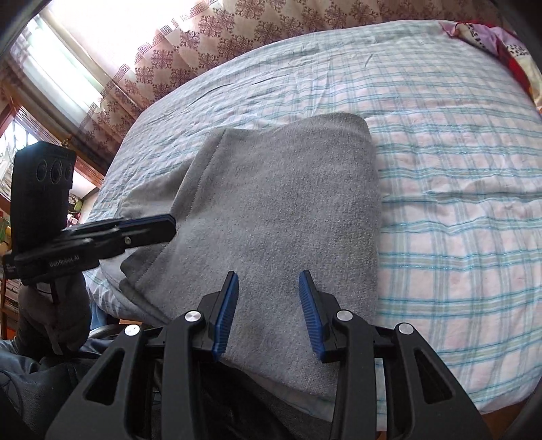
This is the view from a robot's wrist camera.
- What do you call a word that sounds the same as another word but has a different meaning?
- A word like that is called a homophone.
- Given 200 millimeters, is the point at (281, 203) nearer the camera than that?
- yes
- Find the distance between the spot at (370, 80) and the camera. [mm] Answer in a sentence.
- The distance from the camera to the spot at (370, 80) is 248 millimeters.
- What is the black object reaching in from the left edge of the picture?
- It looks like a robot arm with a gripper on its end.
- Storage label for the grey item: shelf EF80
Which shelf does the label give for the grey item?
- Shelf EF80
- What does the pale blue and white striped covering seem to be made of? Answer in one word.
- Fabric
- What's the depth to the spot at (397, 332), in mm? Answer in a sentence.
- In camera coordinates, the spot at (397, 332) has a depth of 63 millimeters.
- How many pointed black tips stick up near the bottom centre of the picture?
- There are two pointed black tips.
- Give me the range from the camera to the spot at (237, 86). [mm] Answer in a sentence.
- Looking through the camera, the spot at (237, 86) is about 456 millimeters away.
